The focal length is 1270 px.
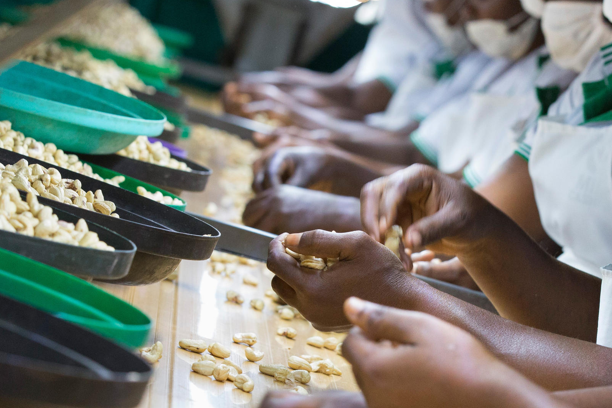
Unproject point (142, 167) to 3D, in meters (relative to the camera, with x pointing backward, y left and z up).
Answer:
(-2.18, 0.28, 0.06)

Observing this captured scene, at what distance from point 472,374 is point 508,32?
118 inches

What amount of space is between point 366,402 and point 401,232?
117 cm

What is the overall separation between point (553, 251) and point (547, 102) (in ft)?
1.36

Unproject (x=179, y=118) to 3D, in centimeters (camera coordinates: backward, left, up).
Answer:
(-339, 33, 22)

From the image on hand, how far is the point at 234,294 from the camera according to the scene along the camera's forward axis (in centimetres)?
199

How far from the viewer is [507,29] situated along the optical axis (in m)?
4.04

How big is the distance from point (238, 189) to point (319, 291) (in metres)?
1.29

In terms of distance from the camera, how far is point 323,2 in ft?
6.45

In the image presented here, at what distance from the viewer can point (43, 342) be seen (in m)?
1.12

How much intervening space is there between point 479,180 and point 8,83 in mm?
1543

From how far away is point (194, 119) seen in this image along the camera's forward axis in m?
4.14

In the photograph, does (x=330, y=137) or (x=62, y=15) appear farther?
(x=330, y=137)

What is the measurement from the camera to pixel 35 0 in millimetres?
6139

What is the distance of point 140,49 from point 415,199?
6.76 feet

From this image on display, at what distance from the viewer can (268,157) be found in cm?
316

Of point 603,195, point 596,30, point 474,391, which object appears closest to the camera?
point 474,391

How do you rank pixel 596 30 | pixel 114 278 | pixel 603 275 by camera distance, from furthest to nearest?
pixel 596 30 → pixel 603 275 → pixel 114 278

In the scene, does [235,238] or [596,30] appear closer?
[235,238]

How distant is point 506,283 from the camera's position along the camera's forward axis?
7.48ft

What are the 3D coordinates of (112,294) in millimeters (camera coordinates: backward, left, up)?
(-1388, 209, -98)

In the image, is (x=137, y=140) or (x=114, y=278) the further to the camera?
(x=137, y=140)

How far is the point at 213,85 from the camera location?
5.71 metres
